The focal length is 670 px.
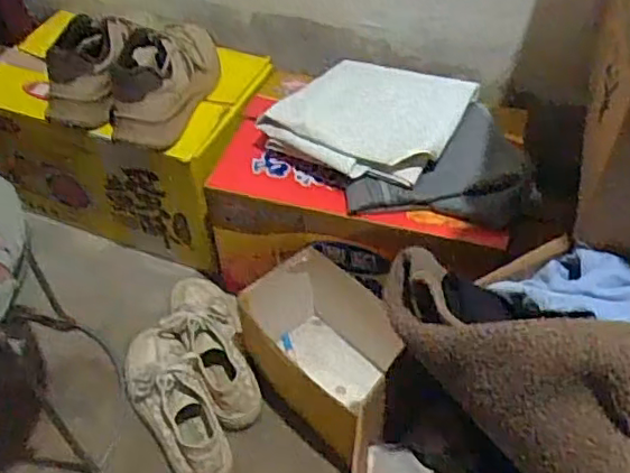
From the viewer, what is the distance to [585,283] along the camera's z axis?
637 mm

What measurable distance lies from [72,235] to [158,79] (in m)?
0.367

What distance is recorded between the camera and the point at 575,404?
41.8 centimetres

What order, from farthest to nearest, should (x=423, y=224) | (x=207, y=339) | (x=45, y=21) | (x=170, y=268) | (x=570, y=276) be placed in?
(x=45, y=21), (x=170, y=268), (x=207, y=339), (x=423, y=224), (x=570, y=276)

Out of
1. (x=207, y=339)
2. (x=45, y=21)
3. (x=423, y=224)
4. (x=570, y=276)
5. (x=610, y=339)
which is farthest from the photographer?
(x=45, y=21)

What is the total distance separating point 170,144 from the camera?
0.901 metres

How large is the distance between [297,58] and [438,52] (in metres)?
0.231

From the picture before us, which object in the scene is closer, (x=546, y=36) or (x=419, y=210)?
(x=419, y=210)

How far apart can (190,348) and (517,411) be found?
543mm

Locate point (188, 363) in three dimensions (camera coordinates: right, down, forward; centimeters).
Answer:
(-15.9, 16.0, 84.4)

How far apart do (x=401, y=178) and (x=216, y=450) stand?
1.278ft

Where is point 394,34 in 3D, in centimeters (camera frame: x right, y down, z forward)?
(11.9, -30.6, 101.3)

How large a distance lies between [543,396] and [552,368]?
0.019 meters

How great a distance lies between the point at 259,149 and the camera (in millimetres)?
895

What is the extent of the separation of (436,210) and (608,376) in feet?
1.366

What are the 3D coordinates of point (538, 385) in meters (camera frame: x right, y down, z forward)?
(0.143, 0.095, 0.428)

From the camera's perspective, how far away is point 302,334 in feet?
3.155

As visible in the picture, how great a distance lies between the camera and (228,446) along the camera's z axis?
83.1 cm

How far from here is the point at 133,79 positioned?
84.8 centimetres

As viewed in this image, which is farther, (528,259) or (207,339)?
(207,339)

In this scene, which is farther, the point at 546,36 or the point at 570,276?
the point at 546,36

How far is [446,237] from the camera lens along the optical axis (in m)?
0.791

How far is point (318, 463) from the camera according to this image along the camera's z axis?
819 mm
